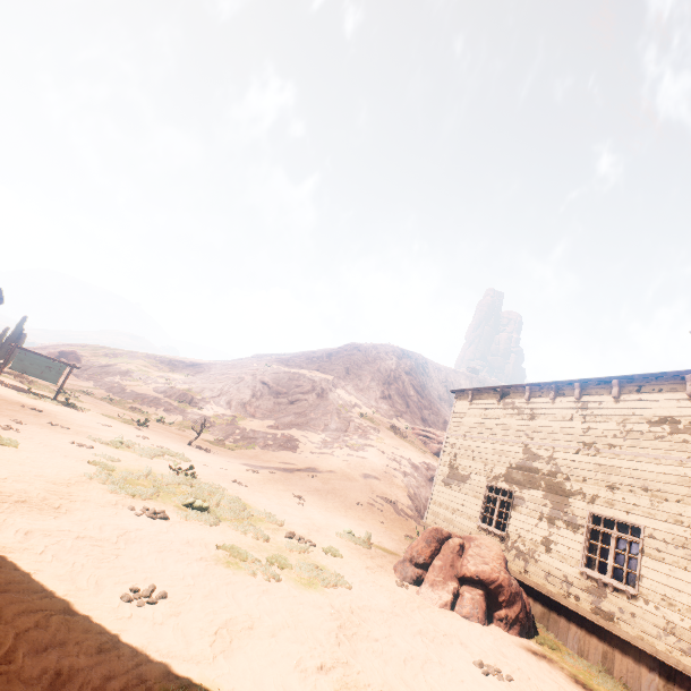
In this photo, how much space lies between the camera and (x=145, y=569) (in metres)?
5.63

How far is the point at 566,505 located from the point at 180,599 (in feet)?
33.6

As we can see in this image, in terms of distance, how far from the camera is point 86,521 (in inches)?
254

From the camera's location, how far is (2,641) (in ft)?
10.7

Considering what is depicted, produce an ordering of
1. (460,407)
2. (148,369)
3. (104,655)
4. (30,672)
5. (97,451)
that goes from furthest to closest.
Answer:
(148,369) > (460,407) > (97,451) > (104,655) > (30,672)

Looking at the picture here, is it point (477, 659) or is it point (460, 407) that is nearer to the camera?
point (477, 659)

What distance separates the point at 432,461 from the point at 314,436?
36.5 ft

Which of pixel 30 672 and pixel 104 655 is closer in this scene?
pixel 30 672

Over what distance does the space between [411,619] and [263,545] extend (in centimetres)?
370

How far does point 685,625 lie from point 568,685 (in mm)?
2767

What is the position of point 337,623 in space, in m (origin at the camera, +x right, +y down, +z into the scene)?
(-0.14, 4.68, 6.00)

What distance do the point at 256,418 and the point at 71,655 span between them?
37375 mm

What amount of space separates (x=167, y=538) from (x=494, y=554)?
26.8 feet

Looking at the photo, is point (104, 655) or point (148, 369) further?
point (148, 369)

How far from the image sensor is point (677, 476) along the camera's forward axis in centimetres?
829

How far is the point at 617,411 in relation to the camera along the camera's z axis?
10.1m

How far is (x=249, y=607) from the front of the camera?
552cm

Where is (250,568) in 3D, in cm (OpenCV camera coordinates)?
(-183, 436, 699)

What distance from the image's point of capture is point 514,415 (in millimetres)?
13602

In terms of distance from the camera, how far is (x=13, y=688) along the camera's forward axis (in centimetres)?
290

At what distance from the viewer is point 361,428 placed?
35938 millimetres

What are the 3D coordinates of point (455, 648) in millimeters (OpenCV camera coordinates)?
(2063, 5680, 6665)

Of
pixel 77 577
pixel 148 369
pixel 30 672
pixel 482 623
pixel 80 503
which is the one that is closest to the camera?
pixel 30 672
